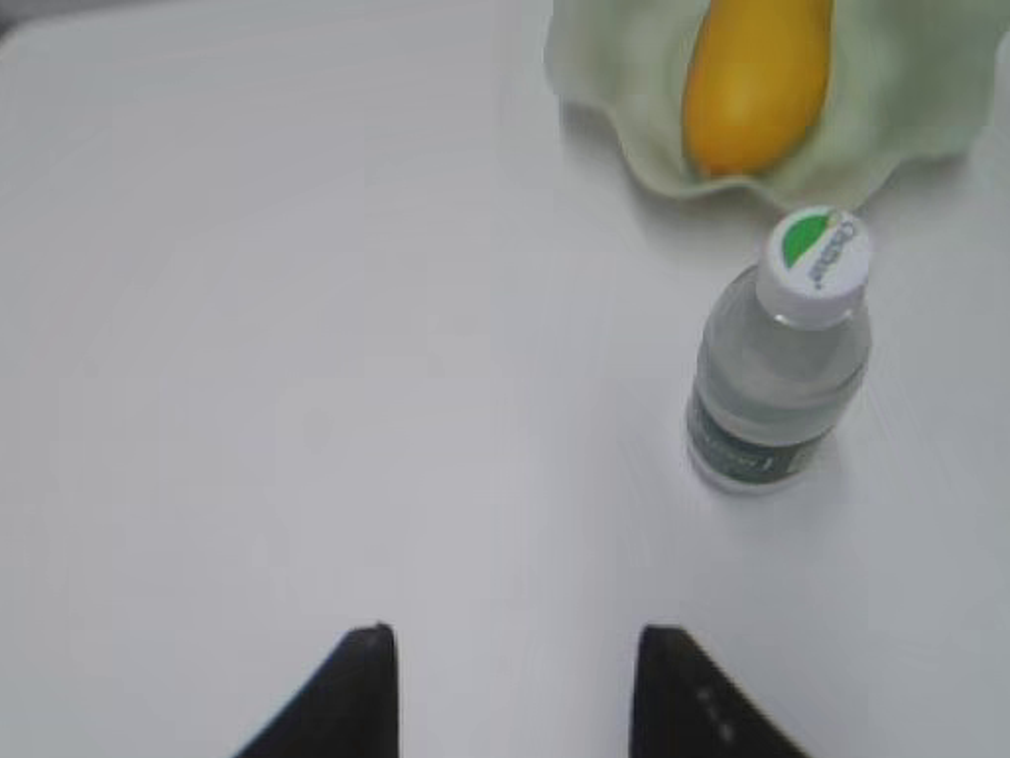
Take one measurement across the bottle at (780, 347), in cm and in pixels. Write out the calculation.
True span ≈ 5.6 cm
Opposite edges: (704, 332), (868, 365)
Span in pixels = sqrt((868 - 704)^2 + (365 - 332)^2) = 167 px
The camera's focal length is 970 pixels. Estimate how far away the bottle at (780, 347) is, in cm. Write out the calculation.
Distance = focal length * true span / span in pixels = 970 * 5.6 / 167 = 32.5 cm
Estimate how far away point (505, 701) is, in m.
0.425
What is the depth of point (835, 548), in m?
0.430
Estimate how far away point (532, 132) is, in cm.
50.8
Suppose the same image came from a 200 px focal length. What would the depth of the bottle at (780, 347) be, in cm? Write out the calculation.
Distance = focal length * true span / span in pixels = 200 * 5.6 / 167 = 6.7 cm
